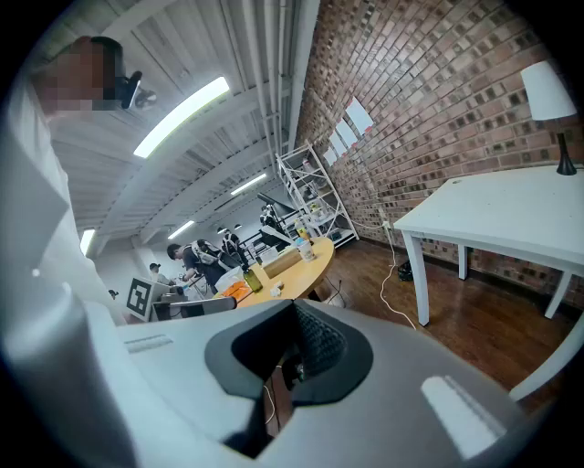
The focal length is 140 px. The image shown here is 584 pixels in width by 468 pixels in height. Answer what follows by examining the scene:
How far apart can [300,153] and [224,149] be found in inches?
70.58

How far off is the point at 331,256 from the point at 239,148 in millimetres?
3474

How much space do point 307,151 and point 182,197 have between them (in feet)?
11.246

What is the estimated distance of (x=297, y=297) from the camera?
46.8 cm

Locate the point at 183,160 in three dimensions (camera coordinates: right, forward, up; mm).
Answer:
(-2190, 2132, 1449)

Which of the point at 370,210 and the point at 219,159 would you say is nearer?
the point at 370,210

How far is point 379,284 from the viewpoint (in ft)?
3.933

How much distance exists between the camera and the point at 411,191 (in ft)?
2.982

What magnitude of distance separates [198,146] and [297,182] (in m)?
2.040

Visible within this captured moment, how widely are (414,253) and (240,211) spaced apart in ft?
14.907

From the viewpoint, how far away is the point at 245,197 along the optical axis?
14.109 feet

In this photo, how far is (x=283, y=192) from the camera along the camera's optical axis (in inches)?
179.40

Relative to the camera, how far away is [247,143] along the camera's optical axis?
293.2 cm

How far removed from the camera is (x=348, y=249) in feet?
7.465

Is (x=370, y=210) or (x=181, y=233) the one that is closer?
(x=370, y=210)

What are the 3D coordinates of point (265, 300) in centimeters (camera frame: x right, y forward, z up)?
(-12.5, 56.0, -29.2)

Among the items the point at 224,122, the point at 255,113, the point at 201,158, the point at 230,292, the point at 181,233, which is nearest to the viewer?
the point at 230,292

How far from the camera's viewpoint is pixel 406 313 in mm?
759

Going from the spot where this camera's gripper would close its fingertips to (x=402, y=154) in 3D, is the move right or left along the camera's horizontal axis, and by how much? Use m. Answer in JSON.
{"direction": "right", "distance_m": 0.840}

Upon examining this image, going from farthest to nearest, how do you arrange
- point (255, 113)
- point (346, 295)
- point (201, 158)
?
point (201, 158), point (255, 113), point (346, 295)

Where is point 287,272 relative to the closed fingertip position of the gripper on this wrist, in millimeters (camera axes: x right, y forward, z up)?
(-25, 620, -160)

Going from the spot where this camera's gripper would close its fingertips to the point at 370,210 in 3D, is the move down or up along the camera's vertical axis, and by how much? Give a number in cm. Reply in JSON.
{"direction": "up", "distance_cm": 34.7}

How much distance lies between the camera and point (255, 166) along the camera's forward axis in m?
3.840

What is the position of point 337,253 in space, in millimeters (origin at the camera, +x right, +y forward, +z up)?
(766, 2367, -362)

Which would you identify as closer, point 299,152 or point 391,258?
point 391,258

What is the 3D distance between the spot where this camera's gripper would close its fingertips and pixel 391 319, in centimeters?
117.1

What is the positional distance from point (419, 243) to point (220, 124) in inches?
105.13
